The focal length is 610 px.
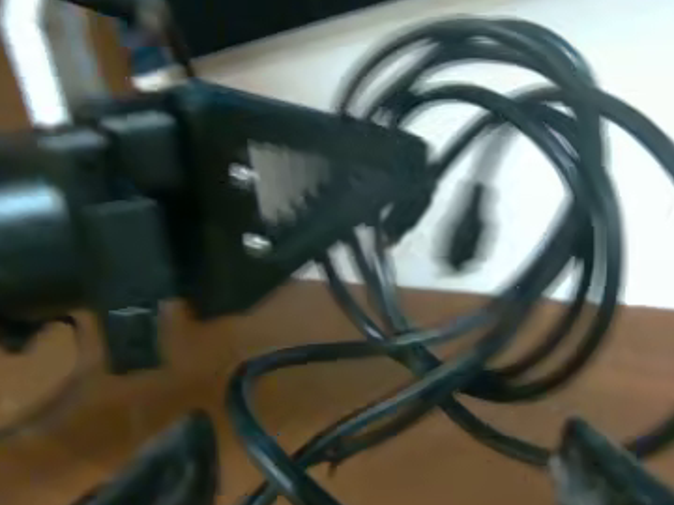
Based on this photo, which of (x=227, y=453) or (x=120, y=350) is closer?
(x=120, y=350)

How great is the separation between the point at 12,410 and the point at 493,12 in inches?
34.50

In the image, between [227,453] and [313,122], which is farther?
[227,453]

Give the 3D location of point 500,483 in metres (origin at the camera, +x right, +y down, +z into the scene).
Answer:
(0.144, 0.202, 0.526)

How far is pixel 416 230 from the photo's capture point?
0.837m

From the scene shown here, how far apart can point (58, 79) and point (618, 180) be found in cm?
58.8

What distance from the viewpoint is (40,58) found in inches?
6.08

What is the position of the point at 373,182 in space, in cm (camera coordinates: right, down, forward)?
(1.2, -2.3, 19.7)

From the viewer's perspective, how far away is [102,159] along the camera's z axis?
14.0cm

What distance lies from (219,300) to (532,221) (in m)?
0.592

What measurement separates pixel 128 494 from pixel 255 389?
0.744 meters

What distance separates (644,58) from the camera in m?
0.540

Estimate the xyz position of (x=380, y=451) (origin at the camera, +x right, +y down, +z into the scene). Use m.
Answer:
(0.046, 0.200, 0.616)

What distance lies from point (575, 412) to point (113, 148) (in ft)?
1.769

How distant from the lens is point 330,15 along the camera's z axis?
0.852 metres

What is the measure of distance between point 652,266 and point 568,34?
268mm

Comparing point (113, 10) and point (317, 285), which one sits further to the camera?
point (317, 285)

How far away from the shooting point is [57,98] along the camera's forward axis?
15.7 cm

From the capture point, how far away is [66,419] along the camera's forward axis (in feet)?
2.928

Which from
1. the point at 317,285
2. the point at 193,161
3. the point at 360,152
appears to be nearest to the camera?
the point at 193,161

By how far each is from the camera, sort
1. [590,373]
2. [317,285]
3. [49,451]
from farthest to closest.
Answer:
[317,285] → [49,451] → [590,373]

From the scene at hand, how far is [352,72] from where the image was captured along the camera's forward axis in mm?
766

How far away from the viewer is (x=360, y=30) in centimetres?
73.6
